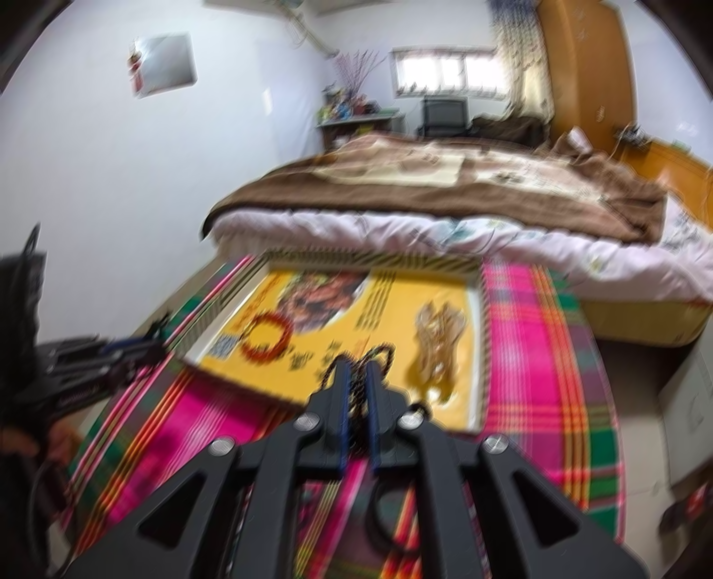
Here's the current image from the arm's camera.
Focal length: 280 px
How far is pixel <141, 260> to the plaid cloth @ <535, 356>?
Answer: Roughly 1.54 m.
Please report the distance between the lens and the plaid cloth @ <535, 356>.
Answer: Roughly 0.24 m.
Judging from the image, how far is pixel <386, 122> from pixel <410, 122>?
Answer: Roughly 0.33 m.
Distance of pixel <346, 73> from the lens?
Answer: Roughly 2.14 m.
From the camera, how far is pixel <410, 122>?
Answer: Roughly 2.29 m.
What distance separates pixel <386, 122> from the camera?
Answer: Roughly 2.13 m.
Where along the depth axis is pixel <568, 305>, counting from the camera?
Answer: Roughly 0.28 m.
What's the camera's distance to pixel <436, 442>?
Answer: Roughly 0.07 m.
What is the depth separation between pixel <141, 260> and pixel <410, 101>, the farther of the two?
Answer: Roughly 1.09 m.
